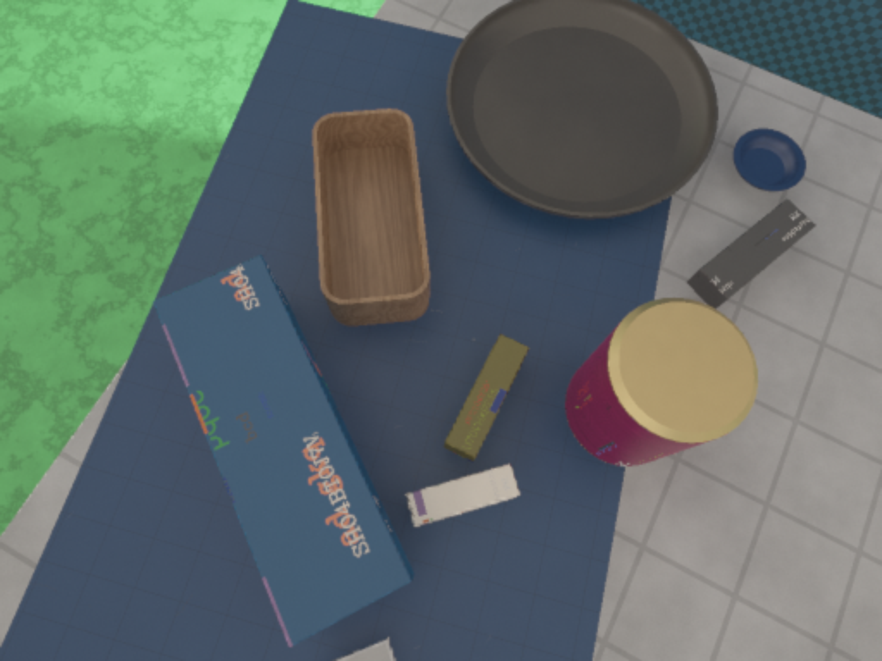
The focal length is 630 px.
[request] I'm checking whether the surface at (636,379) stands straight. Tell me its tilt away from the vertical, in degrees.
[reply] Around 90°
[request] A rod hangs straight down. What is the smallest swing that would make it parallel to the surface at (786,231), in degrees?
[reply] Around 90°
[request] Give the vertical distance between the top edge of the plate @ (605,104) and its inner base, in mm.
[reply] Around 16 mm
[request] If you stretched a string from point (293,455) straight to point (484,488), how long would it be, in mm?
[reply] Around 108 mm
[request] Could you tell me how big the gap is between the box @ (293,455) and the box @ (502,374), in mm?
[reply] Around 49 mm
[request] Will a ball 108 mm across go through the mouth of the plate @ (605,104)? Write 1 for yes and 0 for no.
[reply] 1
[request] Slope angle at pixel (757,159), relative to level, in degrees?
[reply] Around 1°
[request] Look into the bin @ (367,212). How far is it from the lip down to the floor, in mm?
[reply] Around 39 mm
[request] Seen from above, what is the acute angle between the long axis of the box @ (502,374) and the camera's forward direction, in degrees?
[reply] Around 23°
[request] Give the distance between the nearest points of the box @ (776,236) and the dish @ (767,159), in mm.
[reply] Around 12 mm
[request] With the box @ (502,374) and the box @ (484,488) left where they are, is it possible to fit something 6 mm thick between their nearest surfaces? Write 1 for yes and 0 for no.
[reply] 1
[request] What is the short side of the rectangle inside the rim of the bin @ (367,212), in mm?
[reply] Around 62 mm
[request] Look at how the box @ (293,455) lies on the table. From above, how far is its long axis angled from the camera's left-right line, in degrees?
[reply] Around 63°
